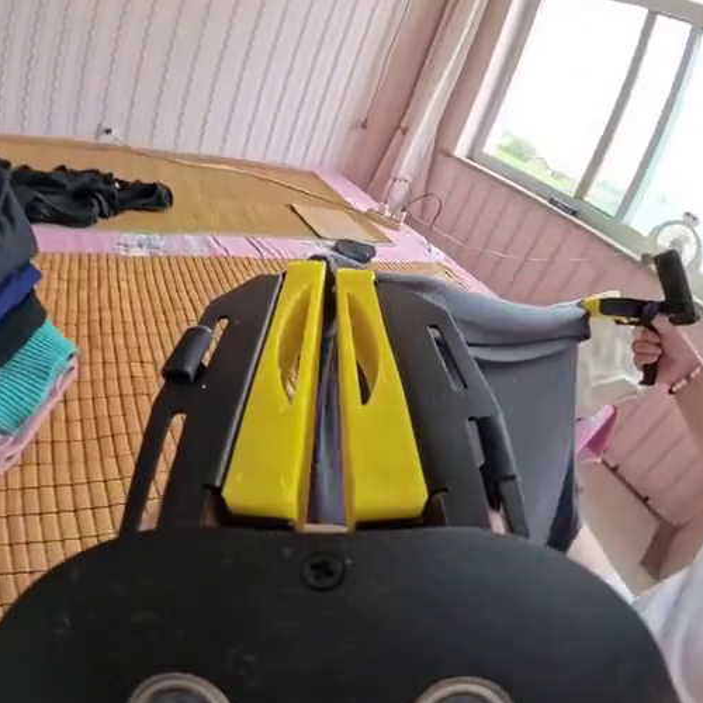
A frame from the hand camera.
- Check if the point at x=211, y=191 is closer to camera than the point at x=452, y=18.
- yes
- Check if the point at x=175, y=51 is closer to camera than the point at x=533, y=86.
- yes
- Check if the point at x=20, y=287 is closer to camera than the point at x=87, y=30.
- yes
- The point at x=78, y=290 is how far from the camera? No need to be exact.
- The depth is 0.7 metres.
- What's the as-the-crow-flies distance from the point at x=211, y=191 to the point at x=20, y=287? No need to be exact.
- Looks like 1.1 metres.
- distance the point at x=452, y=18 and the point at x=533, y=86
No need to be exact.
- approx 0.7 metres
